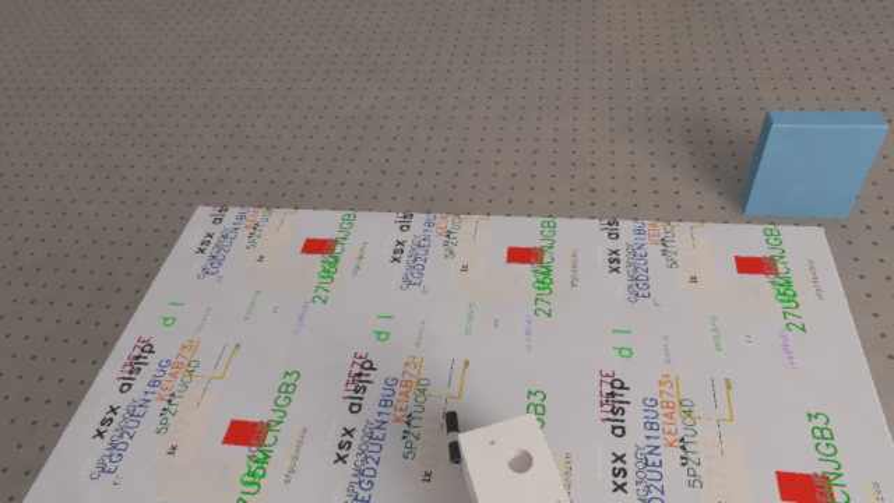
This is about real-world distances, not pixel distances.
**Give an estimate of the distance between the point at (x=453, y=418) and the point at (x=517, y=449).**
about 102 mm

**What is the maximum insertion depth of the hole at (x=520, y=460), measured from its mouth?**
about 10 mm

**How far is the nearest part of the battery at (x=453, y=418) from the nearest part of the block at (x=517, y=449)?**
about 12 mm

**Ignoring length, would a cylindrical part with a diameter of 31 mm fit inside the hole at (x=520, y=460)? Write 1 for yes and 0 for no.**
0

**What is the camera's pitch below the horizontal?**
about 46°

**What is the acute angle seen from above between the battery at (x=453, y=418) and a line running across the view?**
about 84°

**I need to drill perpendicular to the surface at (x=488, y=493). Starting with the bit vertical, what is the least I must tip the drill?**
about 0°

